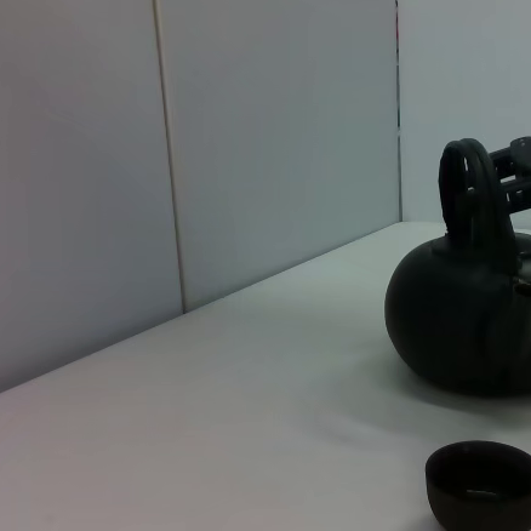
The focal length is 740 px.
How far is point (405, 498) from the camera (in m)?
0.358
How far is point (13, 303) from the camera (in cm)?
50.9
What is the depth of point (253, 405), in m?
0.464
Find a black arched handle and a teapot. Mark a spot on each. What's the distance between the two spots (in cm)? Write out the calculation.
Black arched handle: at (474, 203), depth ≈ 44.9 cm
Teapot: at (490, 307), depth ≈ 42.6 cm
Difference across the image ≈ 6.2 cm
Depth difference = 44.9 - 42.6 = 2.3 cm
Straight-line distance = √(difference across the image² + depth difference²) = √(6.2² + 2.3²) = 6.6 cm
